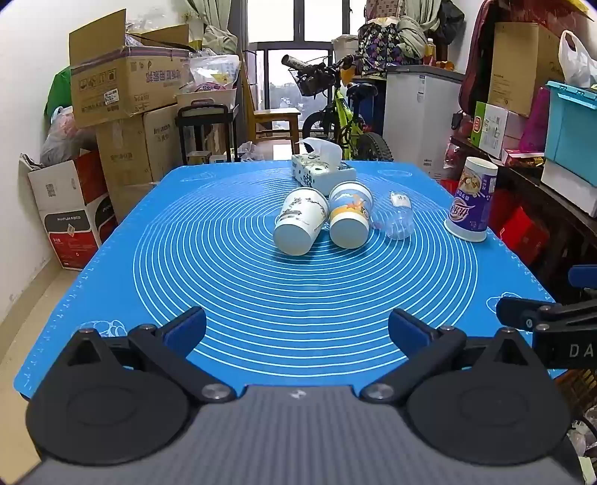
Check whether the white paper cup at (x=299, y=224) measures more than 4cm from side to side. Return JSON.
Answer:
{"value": true}
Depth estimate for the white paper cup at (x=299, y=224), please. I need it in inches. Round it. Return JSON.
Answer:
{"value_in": 13}
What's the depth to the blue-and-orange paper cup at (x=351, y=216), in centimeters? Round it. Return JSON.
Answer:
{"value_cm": 35}
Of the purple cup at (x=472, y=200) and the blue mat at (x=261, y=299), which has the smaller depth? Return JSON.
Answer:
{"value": "blue mat"}
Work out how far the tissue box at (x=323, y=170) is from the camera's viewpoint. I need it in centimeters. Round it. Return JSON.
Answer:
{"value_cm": 50}
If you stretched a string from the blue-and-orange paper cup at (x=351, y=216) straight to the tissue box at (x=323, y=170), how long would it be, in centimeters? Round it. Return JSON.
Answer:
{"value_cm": 18}
